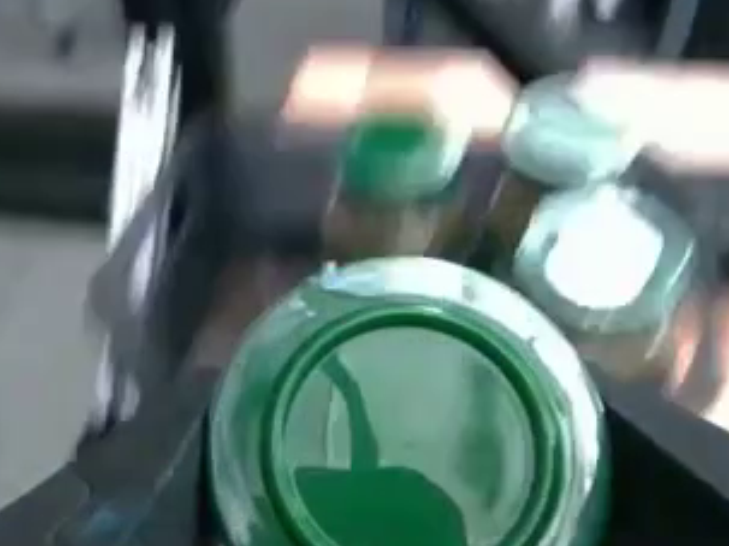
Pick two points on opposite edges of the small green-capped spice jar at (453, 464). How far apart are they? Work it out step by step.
True size ≈ 4.1 cm
Edge pixels: (210, 464), (607, 464)
Apparent size = 607 - 210 = 397 px
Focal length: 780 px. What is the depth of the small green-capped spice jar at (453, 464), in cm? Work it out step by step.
Depth = focal length × true size / apparent size = 780 × 4.1 / 397 = 8.1 cm
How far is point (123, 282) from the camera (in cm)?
27.8
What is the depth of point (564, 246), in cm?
22.2
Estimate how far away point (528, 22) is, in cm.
29.6
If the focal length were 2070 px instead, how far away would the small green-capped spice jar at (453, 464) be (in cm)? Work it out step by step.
Depth = focal length × true size / apparent size = 2070 × 4.1 / 397 = 21.4 cm
